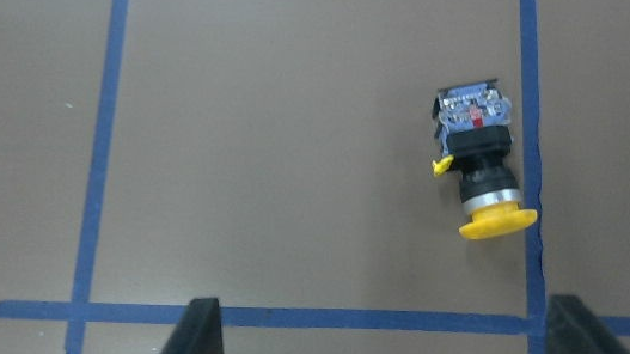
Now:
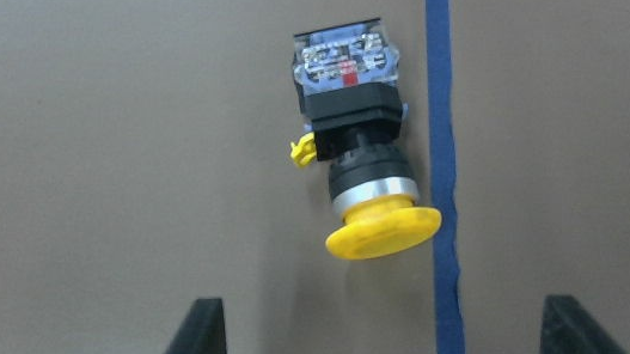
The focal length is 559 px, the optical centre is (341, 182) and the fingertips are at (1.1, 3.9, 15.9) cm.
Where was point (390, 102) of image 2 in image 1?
[504, 138]
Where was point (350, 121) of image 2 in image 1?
[478, 151]
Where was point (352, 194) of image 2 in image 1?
[478, 200]
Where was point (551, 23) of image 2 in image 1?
[612, 75]
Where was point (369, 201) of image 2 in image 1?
[492, 205]
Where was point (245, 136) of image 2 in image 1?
[395, 152]
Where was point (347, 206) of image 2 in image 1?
[474, 207]
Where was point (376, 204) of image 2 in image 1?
[496, 207]
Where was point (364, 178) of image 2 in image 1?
[487, 190]
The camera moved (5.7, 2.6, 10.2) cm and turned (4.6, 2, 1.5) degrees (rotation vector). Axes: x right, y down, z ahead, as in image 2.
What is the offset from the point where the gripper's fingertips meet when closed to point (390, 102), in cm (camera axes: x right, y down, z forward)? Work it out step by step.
Match in image 1: (504, 138)
Lens distortion: small
Without the rotation = (504, 138) rotated by (-4.6, -2, -1.5) degrees = (482, 179)
Shift in x = 482 - 390 = 92 px
Pixels from centre = 482 - 341 = 141 px
Depth = (focal length × move right - pixels from centre × move ahead) / shift = (559 × 5.7 - 141 × 10.2) / 92 = (3186.3 - 1438.2) / 92 = 1748.1 / 92 = 19.0 cm
Right of the camera = (x - centre x) × depth / focal length = (390 - 341) × 19.0 / 559 = 1.7 cm
Down from the camera = (y - centre y) × depth / focal length = (102 - 182) × 19.0 / 559 = -2.7 cm
Offset = (right, down, depth) - fingertips = (1.7, -2.7, 19.0) - (1.1, 3.9, 15.9) = (0.6, -6.6, 3.1) cm
Is that point where the fingertips would close? no
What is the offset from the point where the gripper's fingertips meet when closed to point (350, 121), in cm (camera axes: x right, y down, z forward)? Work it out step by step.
Match in image 1: (478, 151)
Lens distortion: small
Without the rotation = (478, 151) rotated by (-4.6, -2, -1.5) degrees = (457, 193)
Shift in x = 457 - 350 = 107 px
Pixels from centre = 457 - 341 = 116 px
Depth = (focal length × move right - pixels from centre × move ahead) / shift = (559 × 5.7 - 116 × 10.2) / 107 = (3186.3 - 1183.2) / 107 = 2003.1 / 107 = 18.7 cm
Right of the camera = (x - centre x) × depth / focal length = (350 - 341) × 18.7 / 559 = 0.3 cm
Down from the camera = (y - centre y) × depth / focal length = (121 - 182) × 18.7 / 559 = -2.0 cm
Offset = (right, down, depth) - fingertips = (0.3, -2.0, 18.7) - (1.1, 3.9, 15.9) = (-0.8, -5.9, 2.8) cm
Is that point where the fingertips would close? no
